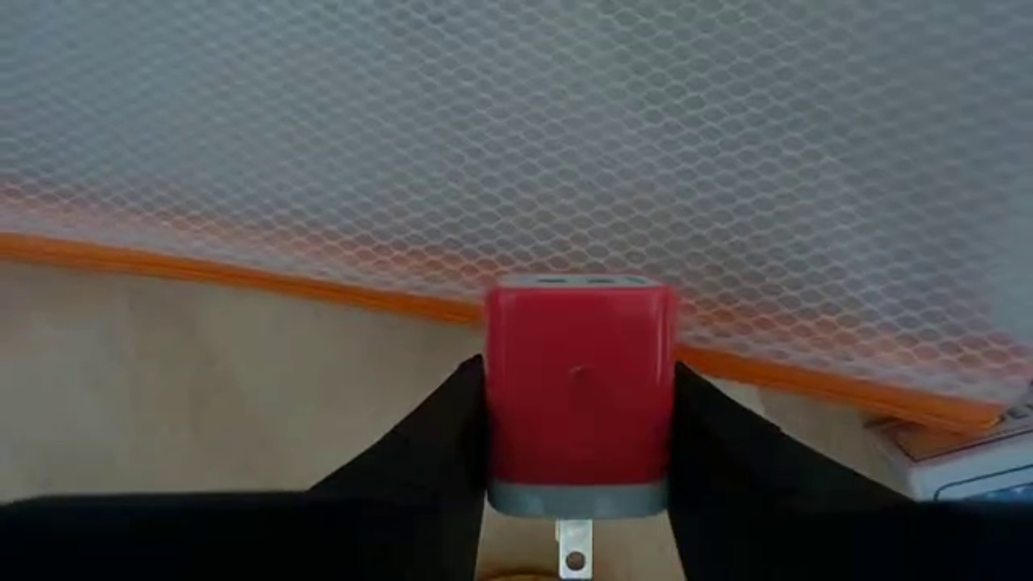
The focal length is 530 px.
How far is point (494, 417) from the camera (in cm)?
8.8
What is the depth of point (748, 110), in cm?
11.4
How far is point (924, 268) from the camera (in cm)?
11.6
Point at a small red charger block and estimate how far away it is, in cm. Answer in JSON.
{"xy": [578, 352], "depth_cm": 8.7}
